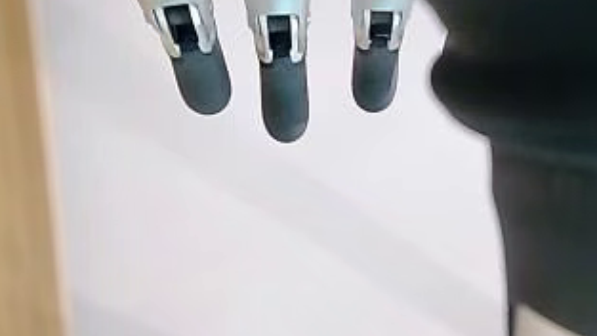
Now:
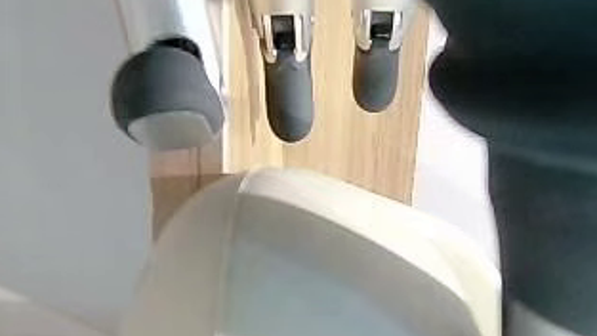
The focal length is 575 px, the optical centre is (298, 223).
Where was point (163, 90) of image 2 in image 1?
moved
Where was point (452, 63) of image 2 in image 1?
on the gripper
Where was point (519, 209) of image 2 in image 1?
on the gripper
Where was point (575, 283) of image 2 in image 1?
on the gripper
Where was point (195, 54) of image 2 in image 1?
moved
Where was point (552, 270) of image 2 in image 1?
on the gripper
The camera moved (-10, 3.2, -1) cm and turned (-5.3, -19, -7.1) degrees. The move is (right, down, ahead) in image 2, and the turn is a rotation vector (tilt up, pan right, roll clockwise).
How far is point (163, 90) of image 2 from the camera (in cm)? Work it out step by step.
Match in image 1: it moved, so can't triangulate
Estimated depth ≈ 10.0 cm
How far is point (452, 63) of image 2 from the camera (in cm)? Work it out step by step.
Match in image 1: it moves with the camera, so can't triangulate
Estimated depth ≈ 6.9 cm
